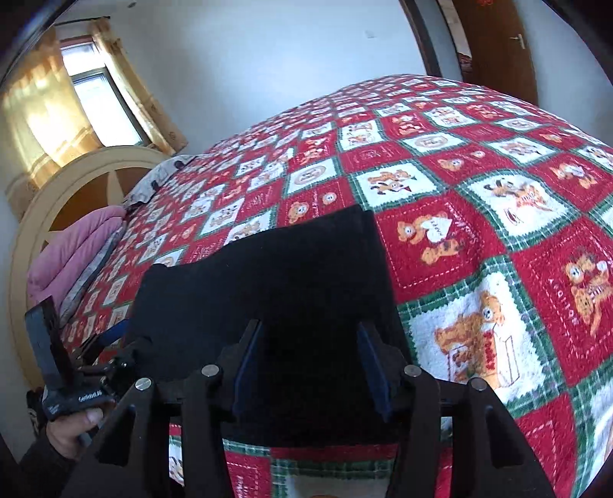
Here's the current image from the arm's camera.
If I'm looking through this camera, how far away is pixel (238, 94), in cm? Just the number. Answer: 180.1
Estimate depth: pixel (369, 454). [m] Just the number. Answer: 0.094
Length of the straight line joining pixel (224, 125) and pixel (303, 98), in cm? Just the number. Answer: 85.5
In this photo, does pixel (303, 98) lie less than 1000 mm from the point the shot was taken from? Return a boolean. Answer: false
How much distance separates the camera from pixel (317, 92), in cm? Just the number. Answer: 182.0
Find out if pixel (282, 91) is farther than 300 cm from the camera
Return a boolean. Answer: false
